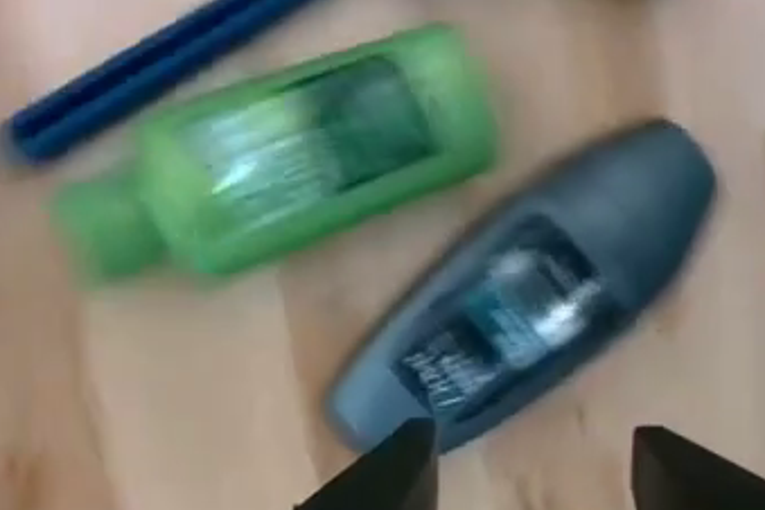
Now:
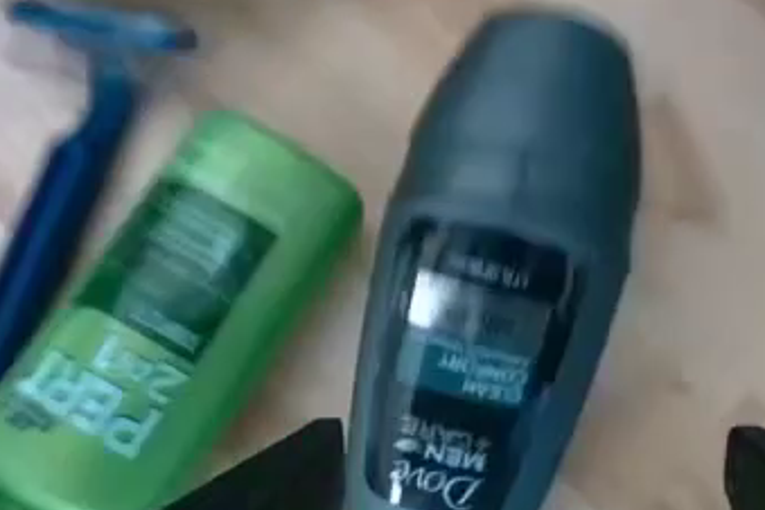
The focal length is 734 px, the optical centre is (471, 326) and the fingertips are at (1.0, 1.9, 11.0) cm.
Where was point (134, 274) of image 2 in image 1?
[333, 114]
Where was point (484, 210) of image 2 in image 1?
[586, 236]
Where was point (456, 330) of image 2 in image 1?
[514, 298]
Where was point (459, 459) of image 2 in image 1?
[458, 378]
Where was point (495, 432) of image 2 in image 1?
[491, 377]
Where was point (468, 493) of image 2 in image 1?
[447, 402]
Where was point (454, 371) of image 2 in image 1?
[497, 323]
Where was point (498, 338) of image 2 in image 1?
[535, 321]
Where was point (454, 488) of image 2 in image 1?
[441, 394]
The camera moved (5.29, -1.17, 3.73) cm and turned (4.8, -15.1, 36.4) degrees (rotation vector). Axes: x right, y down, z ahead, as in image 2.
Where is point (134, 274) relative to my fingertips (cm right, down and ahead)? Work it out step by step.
In image 1: (333, 114)
Lens distortion: small
With the camera's turn undone = (333, 114) rotated by (-4.8, 15.1, -36.4) degrees = (441, 240)
Disparity in x = 441 - 134 = 307 px
Pixels from centre = 441 - 471 = -30 px
Depth = (focal length * move right - pixels from centre * move ahead) / disparity = (734 * 5.29 - (-30) * 3.73) / 307 = (3882.86 - (-111.9)) / 307 = 3994.76 / 307 = 13.0 cm
Right of the camera = (x - centre x) * depth / focal length = (134 - 471) * 13.0 / 734 = -6.0 cm
Down from the camera = (y - centre y) * depth / focal length = (274 - 326) * 13.0 / 734 = -0.9 cm
Offset = (right, down, depth) - fingertips = (-6.0, -0.9, 13.0) - (1.0, 1.9, 11.0) = (-7.0, -2.8, 2.0) cm
Between the fingers? no
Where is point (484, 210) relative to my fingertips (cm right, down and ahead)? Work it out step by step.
In image 1: (586, 236)
Lens distortion: small
With the camera's turn undone = (586, 236) rotated by (-4.8, 15.1, -36.4) degrees = (718, 175)
Disparity in x = 718 - 484 = 234 px
Pixels from centre = 718 - 471 = 247 px
Depth = (focal length * move right - pixels from centre * move ahead) / disparity = (734 * 5.29 - 247 * 3.73) / 234 = (3882.86 - 921.31) / 234 = 2961.55 / 234 = 12.7 cm
Right of the camera = (x - centre x) * depth / focal length = (484 - 471) * 12.7 / 734 = 0.2 cm
Down from the camera = (y - centre y) * depth / focal length = (210 - 326) * 12.7 / 734 = -2.0 cm
Offset = (right, down, depth) - fingertips = (0.2, -2.0, 12.7) - (1.0, 1.9, 11.0) = (-0.8, -3.9, 1.7) cm
Between the fingers? no
